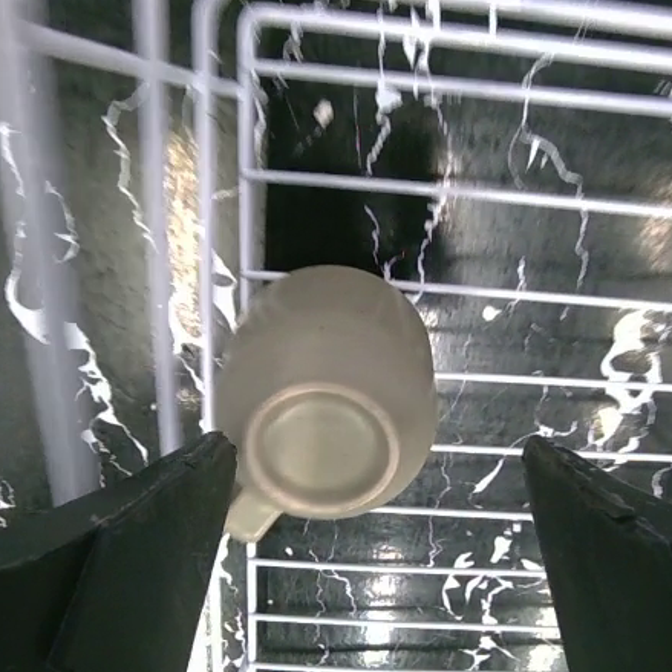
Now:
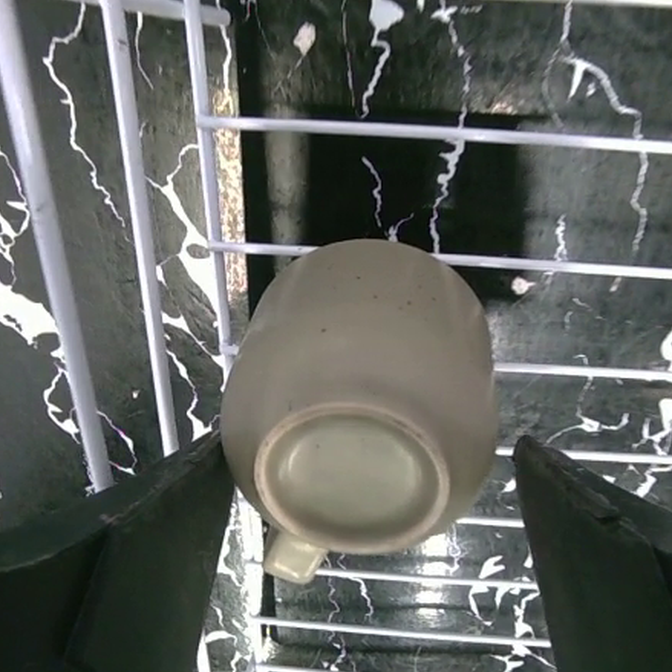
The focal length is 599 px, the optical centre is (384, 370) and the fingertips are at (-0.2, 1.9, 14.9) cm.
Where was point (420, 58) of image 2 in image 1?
[413, 133]
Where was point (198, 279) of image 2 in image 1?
[220, 304]
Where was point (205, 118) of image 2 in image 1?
[244, 173]
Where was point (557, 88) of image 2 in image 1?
[519, 159]
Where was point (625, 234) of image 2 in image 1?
[571, 273]
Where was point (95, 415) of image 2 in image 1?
[114, 426]
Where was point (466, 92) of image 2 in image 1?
[448, 159]
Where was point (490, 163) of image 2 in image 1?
[466, 214]
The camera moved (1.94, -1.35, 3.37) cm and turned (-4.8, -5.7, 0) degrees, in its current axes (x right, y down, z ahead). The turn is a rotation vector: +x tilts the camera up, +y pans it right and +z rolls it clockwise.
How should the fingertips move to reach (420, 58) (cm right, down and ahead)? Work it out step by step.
Match in image 1: (413, 133)
Lens distortion: small
Without the rotation = (413, 133) rotated by (4.8, 5.7, 0) degrees = (476, 70)
Shift in x = 476 - 420 = 56 px
Pixels from centre = 476 - 384 = 92 px
Depth = (focal length * move right - pixels from centre * move ahead) / shift = (599 * 1.94 - 92 * 3.37) / 56 = (1162.06 - 310.04) / 56 = 852.02 / 56 = 15.2 cm
Right of the camera = (x - centre x) * depth / focal length = (420 - 384) * 15.2 / 599 = 0.9 cm
Down from the camera = (y - centre y) * depth / focal length = (58 - 370) * 15.2 / 599 = -7.9 cm
Offset = (right, down, depth) - fingertips = (0.9, -7.9, 15.2) - (-0.2, 1.9, 14.9) = (1.1, -9.8, 0.3) cm
Between the fingers? no
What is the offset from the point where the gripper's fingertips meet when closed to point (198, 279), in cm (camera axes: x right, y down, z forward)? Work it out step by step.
Match in image 1: (220, 304)
Lens distortion: small
Without the rotation = (220, 304) rotated by (4.8, 5.7, 0) degrees = (281, 255)
Shift in x = 281 - 198 = 83 px
Pixels from centre = 281 - 384 = -103 px
Depth = (focal length * move right - pixels from centre * move ahead) / shift = (599 * 1.94 - (-103) * 3.37) / 83 = (1162.06 - (-347.11)) / 83 = 1509.17 / 83 = 18.2 cm
Right of the camera = (x - centre x) * depth / focal length = (198 - 384) * 18.2 / 599 = -5.7 cm
Down from the camera = (y - centre y) * depth / focal length = (279 - 370) * 18.2 / 599 = -2.8 cm
Offset = (right, down, depth) - fingertips = (-5.7, -2.8, 18.2) - (-0.2, 1.9, 14.9) = (-5.5, -4.7, 3.3) cm
Between the fingers? no
